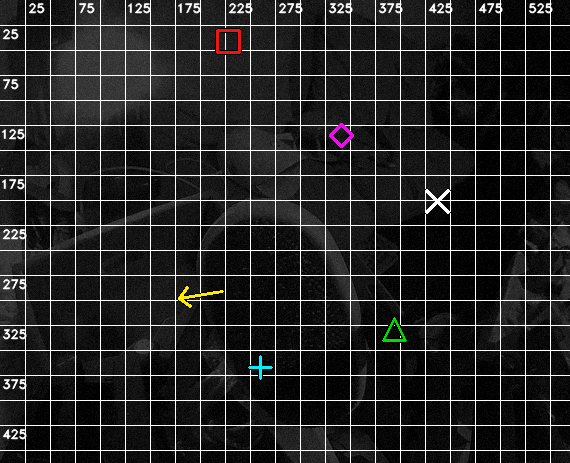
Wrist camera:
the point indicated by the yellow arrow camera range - 323mm
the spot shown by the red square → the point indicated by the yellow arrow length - 714mm
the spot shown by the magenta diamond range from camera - 870mm
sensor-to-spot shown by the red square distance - 666mm
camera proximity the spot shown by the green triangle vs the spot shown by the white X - the spot shown by the green triangle
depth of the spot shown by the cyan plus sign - 99mm
